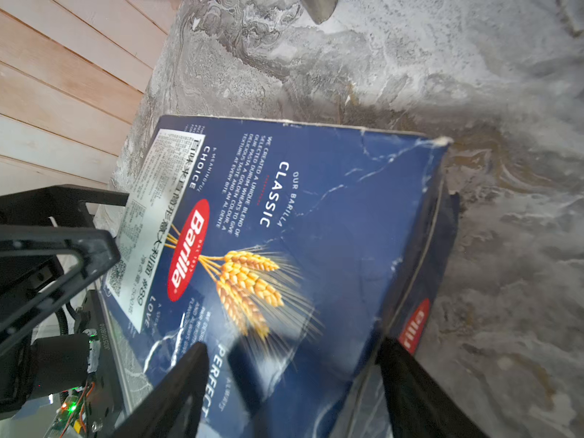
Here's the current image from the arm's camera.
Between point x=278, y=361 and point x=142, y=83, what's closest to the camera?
Point x=278, y=361.
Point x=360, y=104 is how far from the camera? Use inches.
6.6 in.
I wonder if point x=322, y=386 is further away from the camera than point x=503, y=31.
No.
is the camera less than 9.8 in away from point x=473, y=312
Yes.
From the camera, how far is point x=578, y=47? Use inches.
4.2 in.
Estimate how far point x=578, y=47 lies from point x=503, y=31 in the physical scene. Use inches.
1.2 in.
